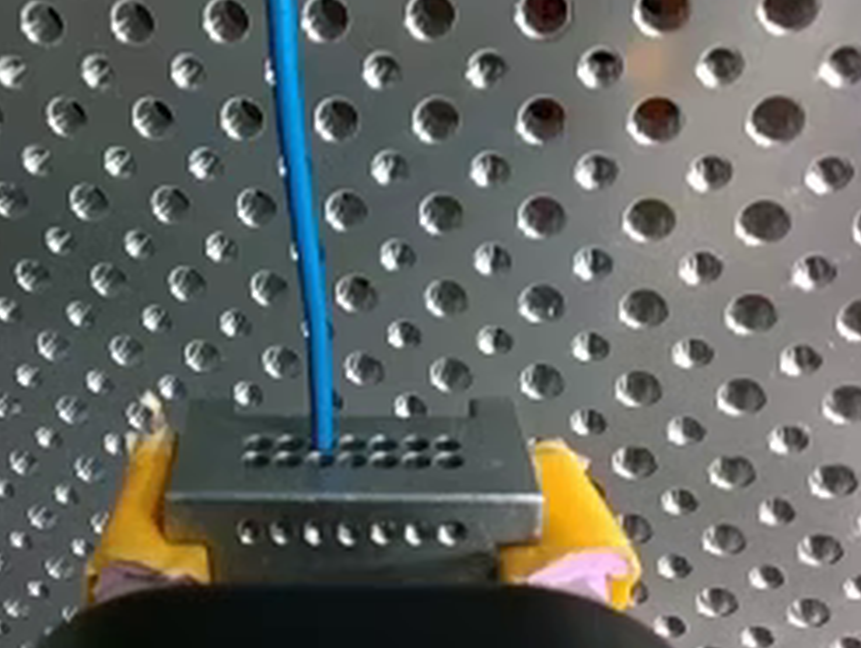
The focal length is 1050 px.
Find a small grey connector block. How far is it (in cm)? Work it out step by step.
Location: (397, 509)
Opposite edges: (169, 490), (537, 490)
Span in pixels = 537 - 169 = 368 px
True span: about 4.0 cm
Depth = focal length * true span / span in pixels = 1050 * 4.0 / 368 = 11.4 cm
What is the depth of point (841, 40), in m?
0.177
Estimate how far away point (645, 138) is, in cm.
19.5
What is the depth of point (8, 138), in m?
0.233
